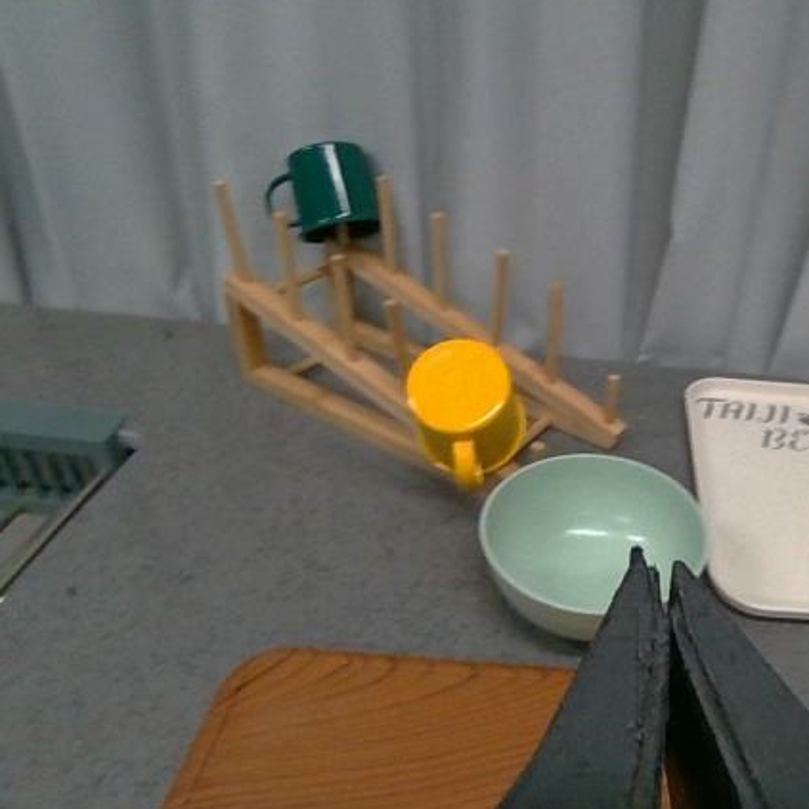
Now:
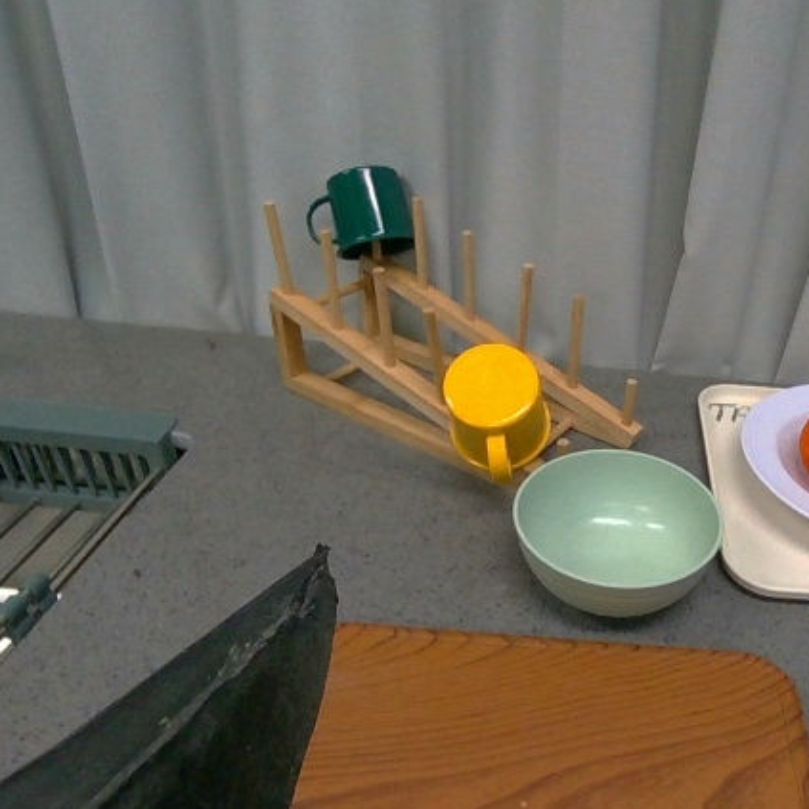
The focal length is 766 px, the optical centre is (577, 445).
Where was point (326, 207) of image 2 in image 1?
[286, 186]
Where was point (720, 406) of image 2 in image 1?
[709, 401]
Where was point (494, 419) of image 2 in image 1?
[461, 423]
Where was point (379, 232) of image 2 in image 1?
[344, 214]
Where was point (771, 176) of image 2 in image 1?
[765, 155]
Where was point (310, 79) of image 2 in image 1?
[266, 46]
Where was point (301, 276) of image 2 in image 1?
[258, 262]
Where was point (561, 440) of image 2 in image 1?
[535, 443]
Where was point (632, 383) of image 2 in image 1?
[614, 379]
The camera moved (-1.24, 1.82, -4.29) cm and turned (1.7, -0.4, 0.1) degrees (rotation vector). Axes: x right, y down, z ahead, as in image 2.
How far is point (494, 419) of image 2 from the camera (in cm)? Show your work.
Same point in image 1: (461, 423)
Lens distortion: small
Corrected for the turn = (461, 423) rotated by (-1.7, 0.4, -0.1) degrees = (466, 446)
Shift in x = 466 - 494 = -28 px
Pixels from centre = 466 - 577 = -111 px
Depth = (focal length * move right - pixels from centre * move ahead) / shift = (766 * (-1.24) - (-111) * (-4.29)) / (-28) = (-949.84 - 476.19) / (-28) = -1426.03 / (-28) = 50.9 cm
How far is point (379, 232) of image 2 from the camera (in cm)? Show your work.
Same point in image 1: (344, 214)
Lens distortion: small
Corrected for the turn = (344, 214) rotated by (-1.7, 0.4, -0.1) degrees = (351, 239)
Shift in x = 351 - 379 = -28 px
Pixels from centre = 351 - 577 = -226 px
Depth = (focal length * move right - pixels from centre * move ahead) / shift = (766 * (-1.24) - (-226) * (-4.29)) / (-28) = (-949.84 - 969.54) / (-28) = -1919.38 / (-28) = 68.5 cm
